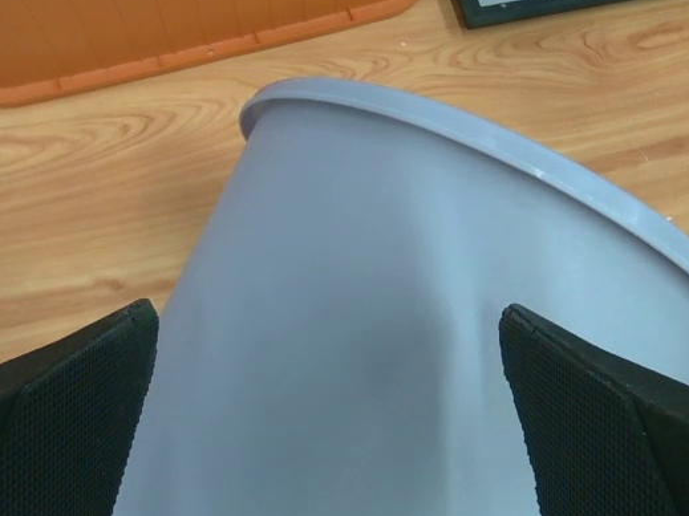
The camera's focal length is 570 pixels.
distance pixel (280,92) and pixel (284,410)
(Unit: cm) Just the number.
11.9
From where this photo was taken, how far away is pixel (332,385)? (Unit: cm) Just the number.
17.2
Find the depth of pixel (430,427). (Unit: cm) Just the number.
16.8
